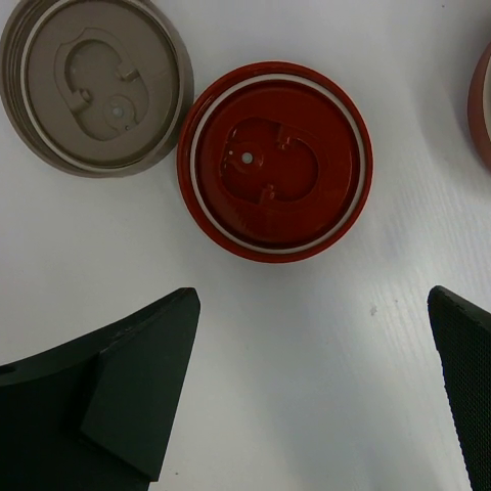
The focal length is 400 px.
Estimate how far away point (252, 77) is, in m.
0.24
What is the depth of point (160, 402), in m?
0.11
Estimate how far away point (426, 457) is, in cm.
27.5
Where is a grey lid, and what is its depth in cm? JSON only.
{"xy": [95, 74], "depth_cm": 24.9}
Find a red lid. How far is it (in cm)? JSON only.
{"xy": [275, 155], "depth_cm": 24.8}
